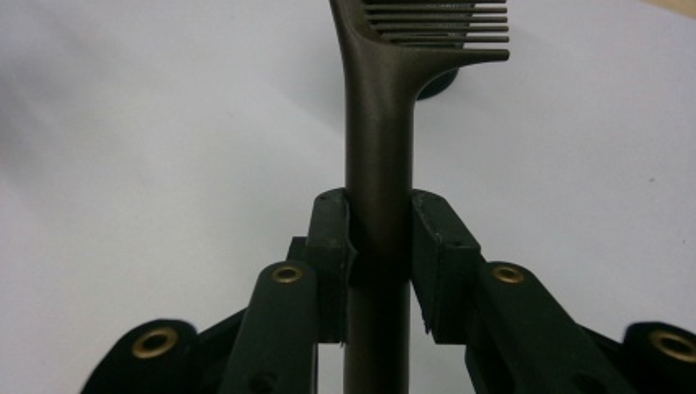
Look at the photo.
real distance the spot at (629,237) to the spot at (299,176): 20.4 cm
the spot at (299,176) camera distance: 23.9 cm
the spot at (224,115) / the spot at (430,207) distance: 22.0 cm
the spot at (590,219) distance from the spot at (588,63): 13.4 cm
the spot at (309,64) depth value: 28.5 cm
viewer distance to the spot at (430,207): 8.7 cm
relative depth the spot at (224,115) wrt the spot at (629,237): 5.7 cm
